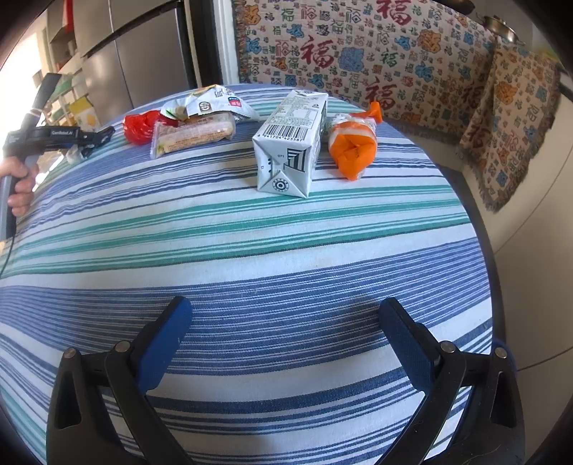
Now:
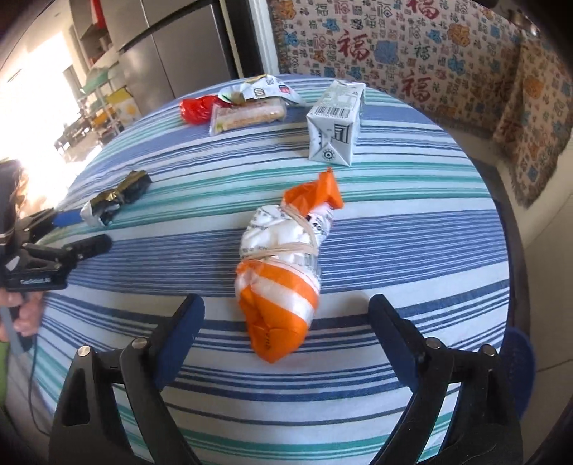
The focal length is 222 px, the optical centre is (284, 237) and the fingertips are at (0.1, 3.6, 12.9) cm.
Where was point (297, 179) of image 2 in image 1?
[242, 218]
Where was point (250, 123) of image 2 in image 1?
[194, 143]
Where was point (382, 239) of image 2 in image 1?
[348, 295]
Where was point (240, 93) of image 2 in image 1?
[185, 107]
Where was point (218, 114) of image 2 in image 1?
[160, 134]
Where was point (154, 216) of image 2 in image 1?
[87, 263]
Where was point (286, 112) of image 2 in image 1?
[235, 129]
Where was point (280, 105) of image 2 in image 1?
[228, 121]
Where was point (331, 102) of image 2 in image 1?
[284, 118]
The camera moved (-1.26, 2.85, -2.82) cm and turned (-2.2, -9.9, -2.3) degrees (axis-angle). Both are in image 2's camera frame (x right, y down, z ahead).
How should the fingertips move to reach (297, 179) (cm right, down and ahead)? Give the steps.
Same point in image 1: (242, 218)
Lens distortion: small
With the camera's turn undone = (242, 218) rotated by (2.2, 9.9, 2.3) degrees = (282, 209)
Shift in y = 209 − 179 = 30 px
Pixels from centre = 209 − 237 = -28 px
Depth = (focal length × move down − pixels from centre × move ahead) ÷ shift = (222 × 2.85 − (-28) × (-2.82)) ÷ 30 = (632.7 − 78.96) ÷ 30 = 553.74 ÷ 30 = 18.5 cm
Right of the camera = (x − centre x) × depth ÷ focal length = (297 − 284) × 18.5 ÷ 222 = 1.1 cm
Down from the camera = (y − centre y) × depth ÷ focal length = (179 − 237) × 18.5 ÷ 222 = -4.8 cm
From the fingertips = (right, down, depth) − fingertips = (1.1, -4.8, 18.5) − (0.1, 3.6, 12.9) = (1.0, -8.4, 5.6) cm
If I closed now, would that point be between the fingertips? no
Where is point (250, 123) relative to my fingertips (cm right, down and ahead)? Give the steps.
Same point in image 1: (194, 143)
Lens distortion: too large to triangulate
Depth ≈ 23.3 cm
Right of the camera ≈ -3.9 cm
Down from the camera ≈ -13.3 cm
From the fingertips = (right, down, depth) − fingertips = (-3.9, -13.3, 23.3) − (0.1, 3.6, 12.9) = (-4.0, -16.9, 10.4) cm
If I closed now, would that point be between the fingertips? no
